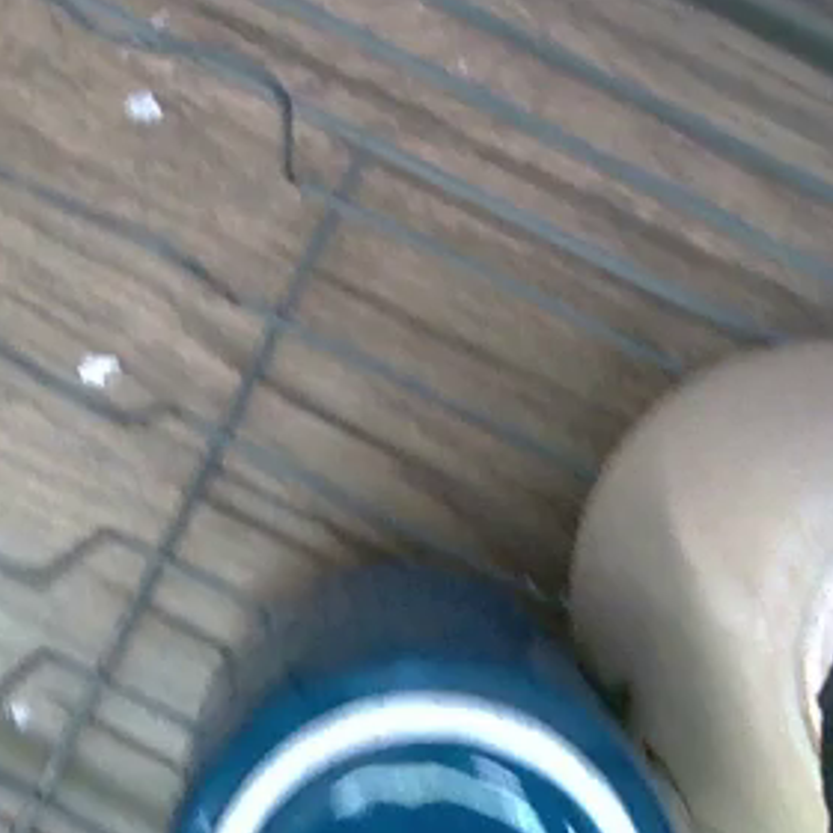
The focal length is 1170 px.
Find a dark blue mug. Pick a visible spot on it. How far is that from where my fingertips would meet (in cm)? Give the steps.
Where the fingertips would meet: pixel (313, 698), depth ≈ 9.5 cm
Dark blue mug: pixel (423, 813), depth ≈ 17.5 cm
Forward = object depth - fingertip depth = 17.5 - 9.5 = 8.0 cm
Right of the fingertips ≈ 1.8 cm
Down from the fingertips ≈ 4.7 cm
Straight-line distance = √(forward² + right² + down²) = √(8.0² + 1.8² + 4.7²) = 9.5 cm
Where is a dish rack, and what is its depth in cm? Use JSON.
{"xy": [46, 236], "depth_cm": 29.0}
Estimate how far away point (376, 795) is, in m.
0.175
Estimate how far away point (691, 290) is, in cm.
28.4
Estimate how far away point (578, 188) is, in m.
0.288
